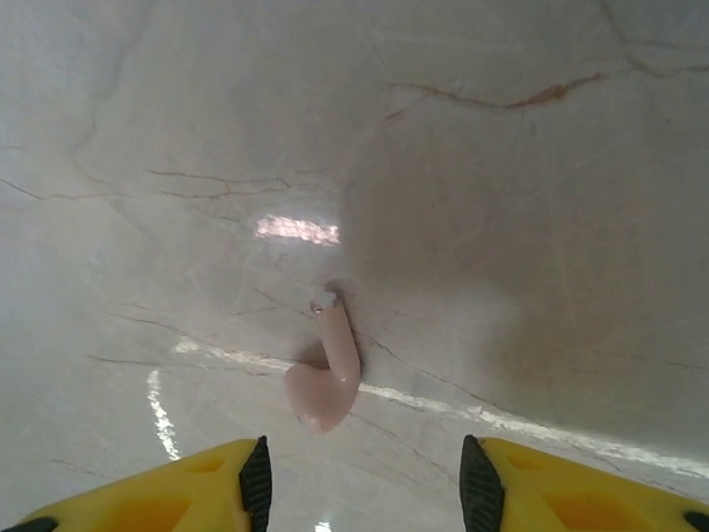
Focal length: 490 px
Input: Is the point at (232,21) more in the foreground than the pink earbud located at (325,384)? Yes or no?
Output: Yes
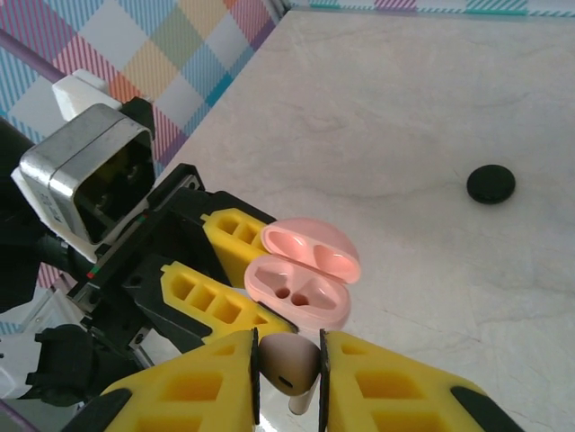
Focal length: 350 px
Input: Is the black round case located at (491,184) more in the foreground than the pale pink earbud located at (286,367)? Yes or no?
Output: No
